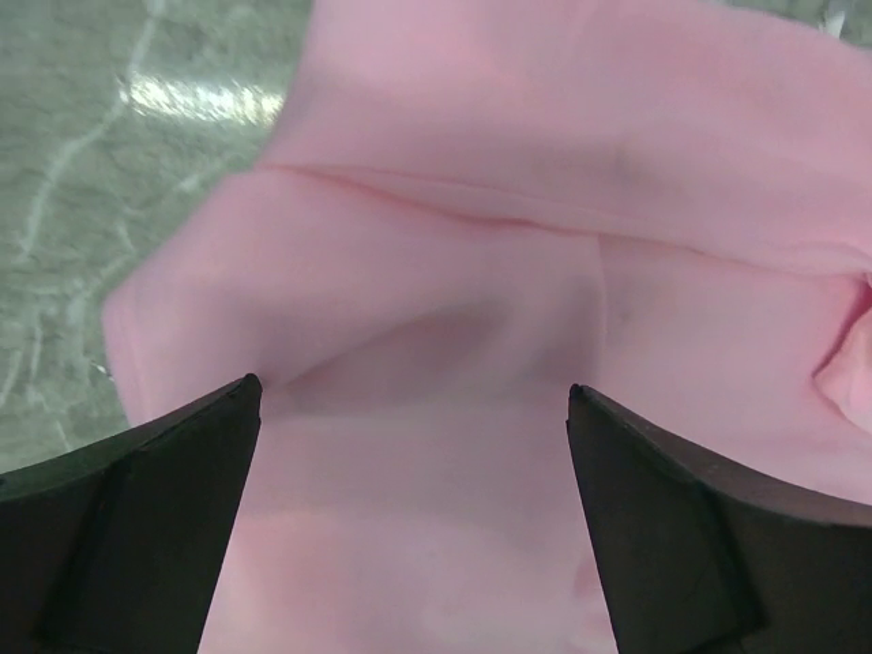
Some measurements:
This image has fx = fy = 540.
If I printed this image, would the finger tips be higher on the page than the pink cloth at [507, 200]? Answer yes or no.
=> No.
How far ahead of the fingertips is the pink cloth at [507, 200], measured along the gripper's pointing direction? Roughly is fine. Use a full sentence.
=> The forward distance from the fingertips along the gripper's pointing direction to the pink cloth at [507, 200] is 67 mm.
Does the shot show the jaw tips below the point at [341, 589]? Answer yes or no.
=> No.
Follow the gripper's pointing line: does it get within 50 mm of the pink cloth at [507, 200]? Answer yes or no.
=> yes
